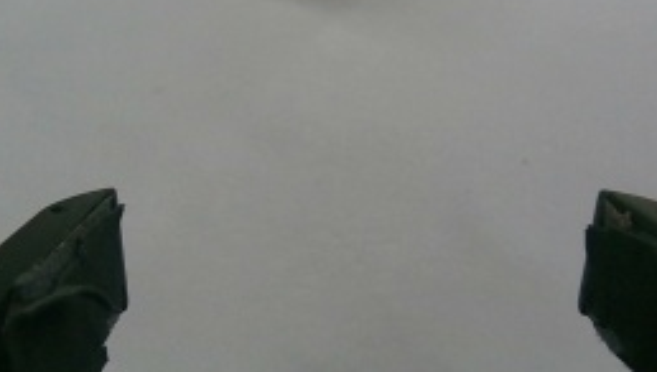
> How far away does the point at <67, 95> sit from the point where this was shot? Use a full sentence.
From the viewpoint of this photo, the point at <67, 95> is 8.4 inches away.
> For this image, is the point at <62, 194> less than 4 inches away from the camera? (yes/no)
No
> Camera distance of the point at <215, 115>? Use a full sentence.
The point at <215, 115> lies at roughly 8.4 inches from the camera.
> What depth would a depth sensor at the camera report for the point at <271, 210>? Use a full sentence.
The camera is separated from the point at <271, 210> by 7.5 inches.
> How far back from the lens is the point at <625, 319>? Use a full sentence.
Along the camera's viewing axis, the point at <625, 319> is 3.3 inches out.
